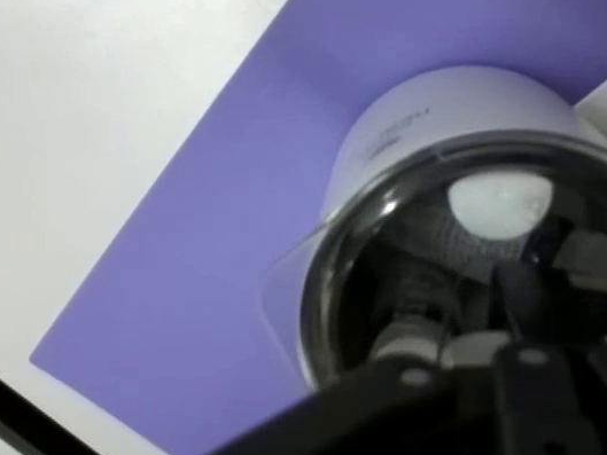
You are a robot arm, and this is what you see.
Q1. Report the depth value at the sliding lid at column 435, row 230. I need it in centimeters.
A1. about 17.7 centimeters

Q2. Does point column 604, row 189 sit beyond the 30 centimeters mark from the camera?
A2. no

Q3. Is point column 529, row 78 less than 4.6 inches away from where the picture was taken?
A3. no

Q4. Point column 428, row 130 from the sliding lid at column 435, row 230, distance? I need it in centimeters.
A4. about 2.1 centimeters

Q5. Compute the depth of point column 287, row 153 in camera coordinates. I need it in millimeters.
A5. about 264 millimeters

